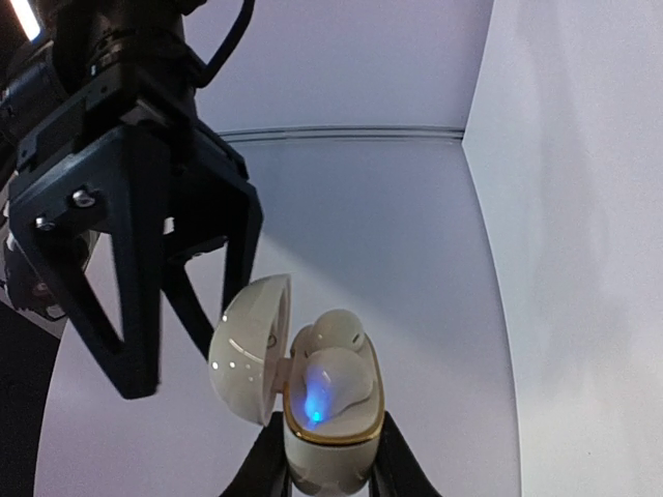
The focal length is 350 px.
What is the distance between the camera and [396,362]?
58.7 centimetres

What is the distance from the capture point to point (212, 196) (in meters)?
0.148

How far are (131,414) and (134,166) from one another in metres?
0.657

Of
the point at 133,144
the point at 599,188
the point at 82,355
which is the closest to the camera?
the point at 133,144

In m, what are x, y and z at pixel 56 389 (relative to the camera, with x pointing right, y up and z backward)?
(-0.584, -0.314, -0.555)

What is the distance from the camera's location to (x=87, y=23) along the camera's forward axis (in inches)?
5.56

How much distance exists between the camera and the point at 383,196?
79.8 cm

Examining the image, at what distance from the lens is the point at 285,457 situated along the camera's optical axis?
0.249 ft

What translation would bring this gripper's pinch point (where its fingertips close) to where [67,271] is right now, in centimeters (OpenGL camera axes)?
(-8.7, 4.3, -0.2)

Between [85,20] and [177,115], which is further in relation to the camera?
[85,20]

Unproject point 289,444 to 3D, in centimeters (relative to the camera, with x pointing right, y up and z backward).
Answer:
(-0.8, -4.2, -6.6)

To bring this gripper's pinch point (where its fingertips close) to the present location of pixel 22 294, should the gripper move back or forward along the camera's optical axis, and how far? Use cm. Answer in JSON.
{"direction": "forward", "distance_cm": 4.1}

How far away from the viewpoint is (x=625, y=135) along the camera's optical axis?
0.868 feet

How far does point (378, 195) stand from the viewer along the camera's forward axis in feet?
2.629

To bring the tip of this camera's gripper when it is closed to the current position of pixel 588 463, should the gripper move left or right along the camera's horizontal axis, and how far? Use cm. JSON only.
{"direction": "right", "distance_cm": 31.2}

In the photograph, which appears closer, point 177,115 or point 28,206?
point 28,206

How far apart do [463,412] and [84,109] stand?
24.79 inches

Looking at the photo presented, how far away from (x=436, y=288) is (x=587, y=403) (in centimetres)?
37.6

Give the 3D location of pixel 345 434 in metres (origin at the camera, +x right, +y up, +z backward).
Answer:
(0.003, -0.036, -0.061)

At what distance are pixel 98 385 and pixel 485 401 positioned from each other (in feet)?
2.423

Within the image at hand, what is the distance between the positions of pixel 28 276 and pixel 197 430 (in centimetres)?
51.6

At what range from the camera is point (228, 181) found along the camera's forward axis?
0.456 ft

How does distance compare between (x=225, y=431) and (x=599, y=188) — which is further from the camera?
(x=225, y=431)

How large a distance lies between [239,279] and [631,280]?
0.368 meters

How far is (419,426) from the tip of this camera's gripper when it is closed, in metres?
0.519

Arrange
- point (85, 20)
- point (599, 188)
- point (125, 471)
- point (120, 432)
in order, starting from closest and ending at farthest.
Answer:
point (85, 20) → point (599, 188) → point (125, 471) → point (120, 432)

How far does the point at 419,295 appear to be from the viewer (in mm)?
657
